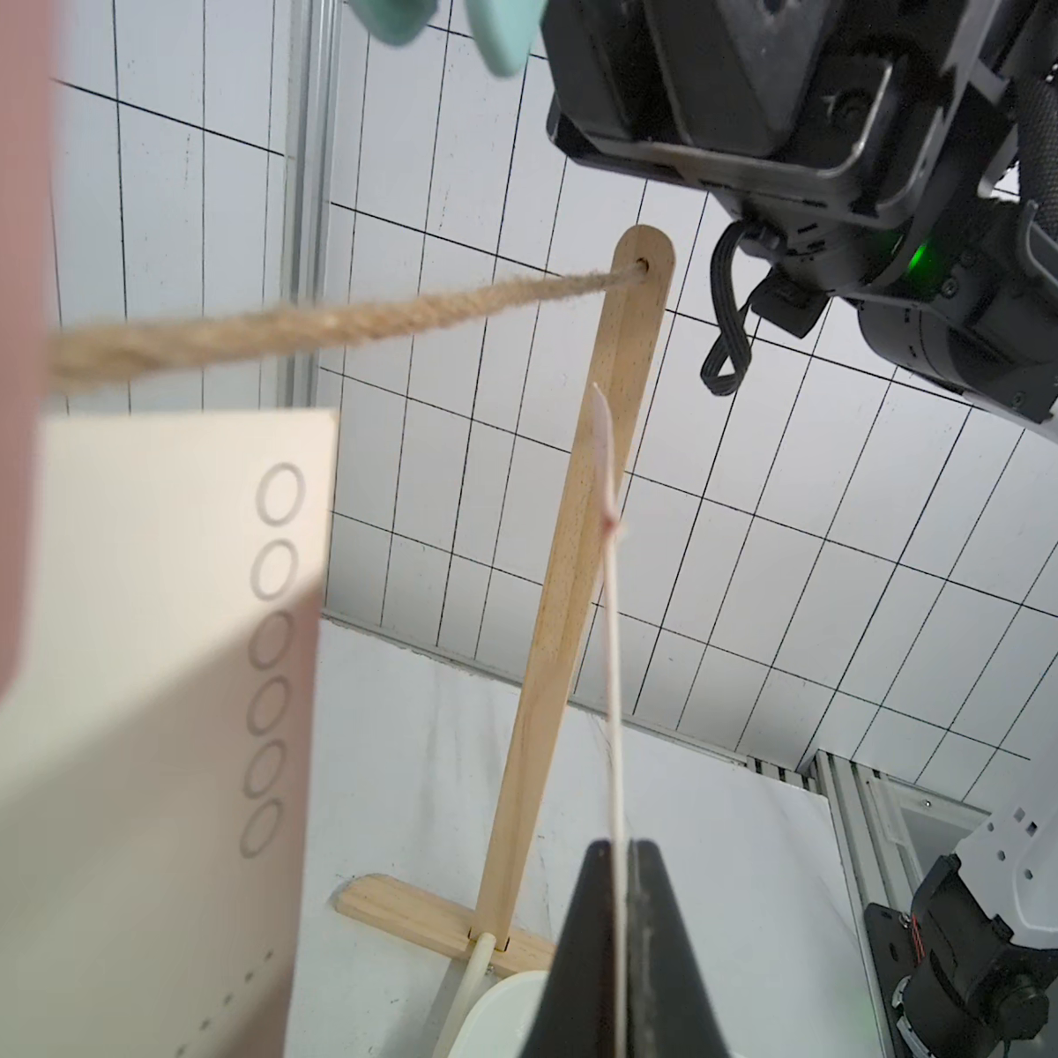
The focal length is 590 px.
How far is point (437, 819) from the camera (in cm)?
51.1
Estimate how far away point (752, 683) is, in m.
0.705
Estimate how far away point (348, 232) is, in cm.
61.0
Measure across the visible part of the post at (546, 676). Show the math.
Real span: about 42.7 cm
Edges: (487, 931), (652, 228)
Apparent span = sqrt((652 - 487)^2 + (931 - 228)^2) = 722 px
